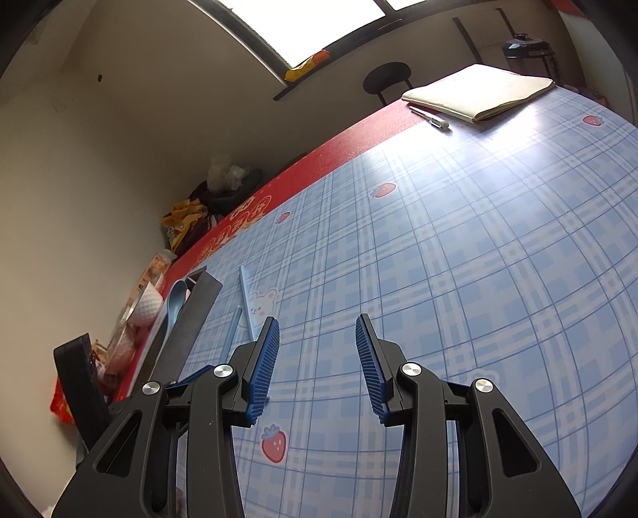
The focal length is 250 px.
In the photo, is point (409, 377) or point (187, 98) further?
point (187, 98)

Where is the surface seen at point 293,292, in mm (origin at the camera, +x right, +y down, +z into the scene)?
(-24, 32, 234)

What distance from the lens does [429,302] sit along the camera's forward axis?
137 mm

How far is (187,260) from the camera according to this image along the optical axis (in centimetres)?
71.0

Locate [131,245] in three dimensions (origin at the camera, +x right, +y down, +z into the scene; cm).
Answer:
(-89.7, -7.0, 93.4)

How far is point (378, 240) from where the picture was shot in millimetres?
203

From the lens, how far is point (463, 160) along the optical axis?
0.193 metres

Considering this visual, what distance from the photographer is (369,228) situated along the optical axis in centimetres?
22.2

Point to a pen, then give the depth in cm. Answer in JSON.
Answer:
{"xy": [431, 119], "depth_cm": 27.2}

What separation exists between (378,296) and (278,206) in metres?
0.313

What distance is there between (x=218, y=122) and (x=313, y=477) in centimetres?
145.8

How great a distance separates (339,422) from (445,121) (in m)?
0.325

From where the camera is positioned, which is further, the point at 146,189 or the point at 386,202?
the point at 146,189

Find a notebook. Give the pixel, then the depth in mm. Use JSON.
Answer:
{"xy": [479, 94], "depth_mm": 230}

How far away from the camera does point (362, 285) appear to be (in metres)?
0.183

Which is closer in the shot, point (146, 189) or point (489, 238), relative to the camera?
point (489, 238)

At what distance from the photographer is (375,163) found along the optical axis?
30.1 cm

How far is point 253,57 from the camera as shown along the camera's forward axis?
887mm

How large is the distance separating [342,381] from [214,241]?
0.565m
